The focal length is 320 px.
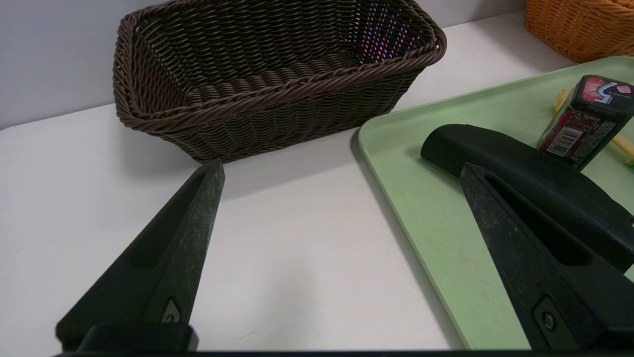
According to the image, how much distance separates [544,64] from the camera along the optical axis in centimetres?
42.3

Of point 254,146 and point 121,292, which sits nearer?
point 121,292

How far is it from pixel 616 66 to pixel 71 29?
653 millimetres

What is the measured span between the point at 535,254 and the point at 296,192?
253 mm

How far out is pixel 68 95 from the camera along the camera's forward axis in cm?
40.2

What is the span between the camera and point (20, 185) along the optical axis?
0.35 meters

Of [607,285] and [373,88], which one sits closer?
[607,285]

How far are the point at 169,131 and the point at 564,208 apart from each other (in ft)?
1.04

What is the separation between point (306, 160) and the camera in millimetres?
345

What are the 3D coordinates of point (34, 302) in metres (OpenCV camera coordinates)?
(-0.238, 0.102, 0.266)

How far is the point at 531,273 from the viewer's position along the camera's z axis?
79 mm

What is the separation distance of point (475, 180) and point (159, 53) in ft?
1.24

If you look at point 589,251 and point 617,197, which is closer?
point 589,251

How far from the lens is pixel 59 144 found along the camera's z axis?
38.5 centimetres

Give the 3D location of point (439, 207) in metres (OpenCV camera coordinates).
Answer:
(0.114, 0.025, 0.296)

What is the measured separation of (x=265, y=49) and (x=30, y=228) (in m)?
0.32

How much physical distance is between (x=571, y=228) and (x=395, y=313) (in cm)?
15.0

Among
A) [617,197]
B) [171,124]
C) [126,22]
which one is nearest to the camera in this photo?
[171,124]

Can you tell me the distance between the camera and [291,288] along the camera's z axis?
0.26 metres

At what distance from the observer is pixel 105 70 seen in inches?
15.51

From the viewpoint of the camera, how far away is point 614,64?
1.308 ft

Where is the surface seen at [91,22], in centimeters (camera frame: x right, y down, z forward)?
(-25.0, -17.5, 35.0)

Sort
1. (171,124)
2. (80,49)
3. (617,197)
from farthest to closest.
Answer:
(80,49) → (617,197) → (171,124)
